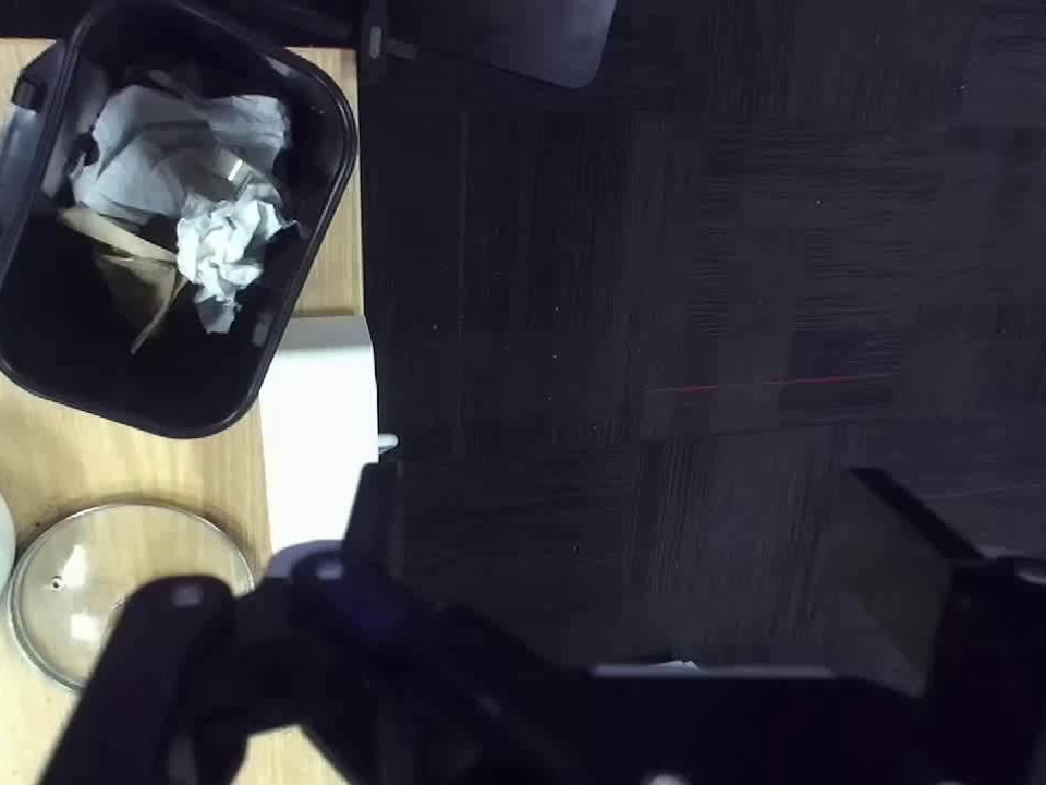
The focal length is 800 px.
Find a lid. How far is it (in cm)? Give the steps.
Location: (118, 546)
Edge pixels: (15, 635), (211, 522)
Size in the image = sqrt((211 - 15)^2 + (635 - 522)^2) = 226 px
True size ≈ 15.8 cm
Depth = focal length * true size / size in the image = 800 * 15.8 / 226 = 55.9 cm
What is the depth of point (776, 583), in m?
1.690
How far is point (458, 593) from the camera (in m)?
1.495
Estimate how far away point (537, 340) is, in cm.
138.1
